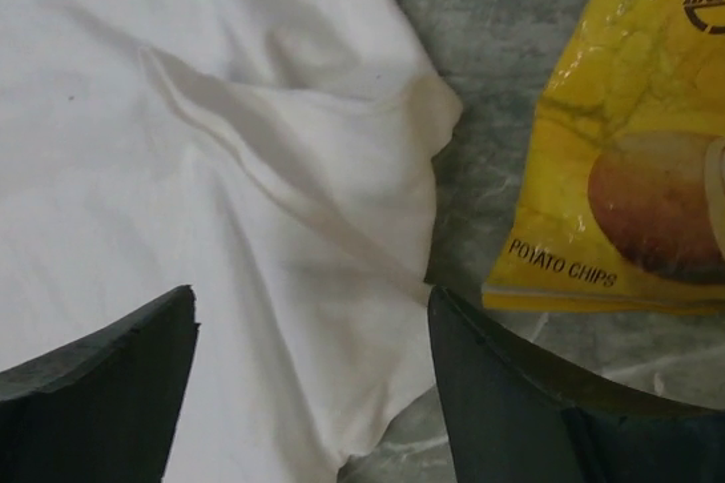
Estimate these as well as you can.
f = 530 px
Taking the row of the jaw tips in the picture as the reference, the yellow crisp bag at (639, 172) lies above it.
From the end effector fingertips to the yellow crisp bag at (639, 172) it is 10.4 centimetres.
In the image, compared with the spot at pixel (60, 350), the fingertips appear higher.
